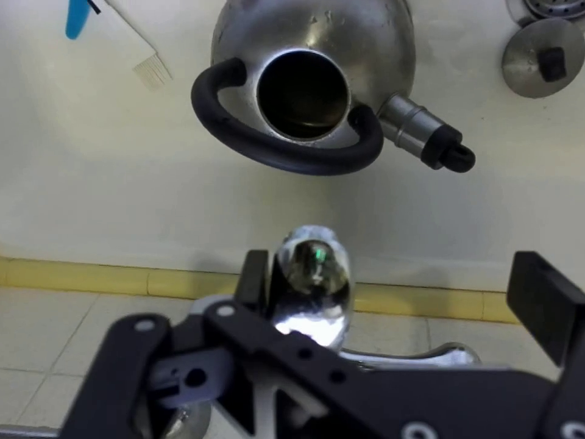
How far does the point at 79,280 sit from the point at 545,41?
[A] 202.2 cm
[B] 101.4 cm
[C] 50.9 cm
Answer:
C
How far does the point at 42,273 sit from the point at 129,241?
[A] 5.7 cm
[B] 9.9 cm
Answer:
B
How far does the point at 39,97 sit from the point at 240,212?
[A] 43.2 cm
[B] 26.4 cm
[C] 70.7 cm
Answer:
B
distance from camera to the point at 79,280?
[A] 93.4 cm
[B] 46.3 cm
Answer:
B
In this picture, how far from the camera is the point at 42,273?
[A] 21.7 cm
[B] 46.7 cm
Answer:
B
Depth reading at the point at 240,212?
[A] 24.0 cm
[B] 48.1 cm
[C] 96.5 cm
[D] 12.0 cm
Answer:
B
distance camera the point at 129,241
[A] 80.2 cm
[B] 25.9 cm
[C] 141.0 cm
[D] 45.6 cm
Answer:
D
